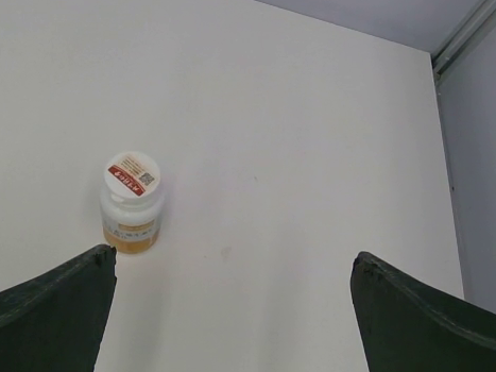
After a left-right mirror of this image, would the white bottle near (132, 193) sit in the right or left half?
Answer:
right
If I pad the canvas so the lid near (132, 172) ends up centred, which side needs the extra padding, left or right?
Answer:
left
